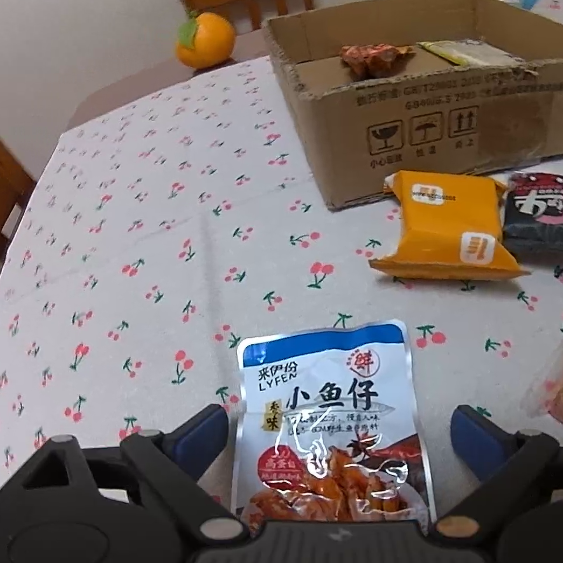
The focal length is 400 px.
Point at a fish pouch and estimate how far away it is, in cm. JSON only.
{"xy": [327, 436], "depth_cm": 15.2}
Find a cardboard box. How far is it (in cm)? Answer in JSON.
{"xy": [435, 117], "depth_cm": 19.5}
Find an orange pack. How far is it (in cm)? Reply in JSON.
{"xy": [450, 215], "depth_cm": 18.2}
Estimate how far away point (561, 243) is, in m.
0.178
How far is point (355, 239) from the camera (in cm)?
22.0
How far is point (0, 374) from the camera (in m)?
0.197
